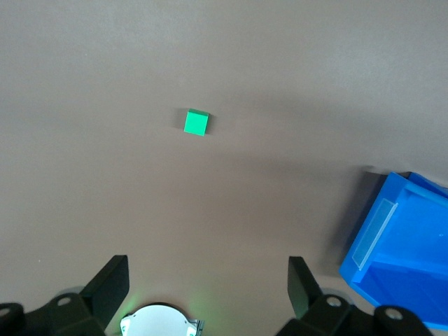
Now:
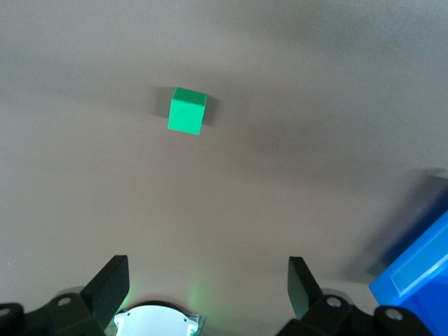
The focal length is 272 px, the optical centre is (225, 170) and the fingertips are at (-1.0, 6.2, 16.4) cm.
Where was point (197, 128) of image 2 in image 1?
[202, 131]
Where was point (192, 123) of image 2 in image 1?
[199, 127]
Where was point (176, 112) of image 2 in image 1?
[190, 120]
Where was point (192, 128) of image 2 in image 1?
[199, 131]
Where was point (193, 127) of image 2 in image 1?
[200, 130]
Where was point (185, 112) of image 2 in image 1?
[195, 120]
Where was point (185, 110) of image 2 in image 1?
[195, 119]
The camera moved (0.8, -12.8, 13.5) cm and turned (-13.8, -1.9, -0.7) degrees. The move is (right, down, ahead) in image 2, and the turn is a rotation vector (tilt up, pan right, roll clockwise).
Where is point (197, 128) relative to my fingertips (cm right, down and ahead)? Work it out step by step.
In image 1: (202, 131)
Lens distortion: small
With the camera's turn undone = (202, 131) rotated by (13.8, 1.9, 0.7) degrees = (211, 60)
Shift in y = 60 - 128 = -68 px
Pixels from centre = 60 - 170 = -110 px
Depth = (focal length * move down - pixels from centre * move ahead) / shift = (272 * (-12.8) - (-110) * 13.5) / (-68) = (-3481.6 - (-1485)) / (-68) = -1996.6 / (-68) = 29.4 cm
Right of the camera = (x - centre x) * depth / focal length = (197 - 225) * 29.4 / 272 = -3.0 cm
Down from the camera = (y - centre y) * depth / focal length = (128 - 170) * 29.4 / 272 = -4.5 cm
From the fingertips = (right, down, depth) - fingertips = (-3.0, -4.5, 29.4) - (-1.0, 6.2, 16.4) = (-2.0, -10.7, 13.0) cm
Would closing now pinch that exact spot? no
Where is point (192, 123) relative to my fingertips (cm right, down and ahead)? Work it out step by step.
In image 1: (199, 127)
Lens distortion: small
With the camera's turn undone = (199, 127) rotated by (13.8, 1.9, 0.7) degrees = (208, 56)
Shift in y = 56 - 123 = -67 px
Pixels from centre = 56 - 170 = -114 px
Depth = (focal length * move down - pixels from centre * move ahead) / shift = (272 * (-12.8) - (-114) * 13.5) / (-67) = (-3481.6 - (-1539)) / (-67) = -1942.6 / (-67) = 29.0 cm
Right of the camera = (x - centre x) * depth / focal length = (192 - 225) * 29.0 / 272 = -3.5 cm
Down from the camera = (y - centre y) * depth / focal length = (123 - 170) * 29.0 / 272 = -5.0 cm
From the fingertips = (right, down, depth) - fingertips = (-3.5, -5.0, 29.0) - (-1.0, 6.2, 16.4) = (-2.5, -11.2, 12.6) cm
Would closing now pinch that exact spot? no
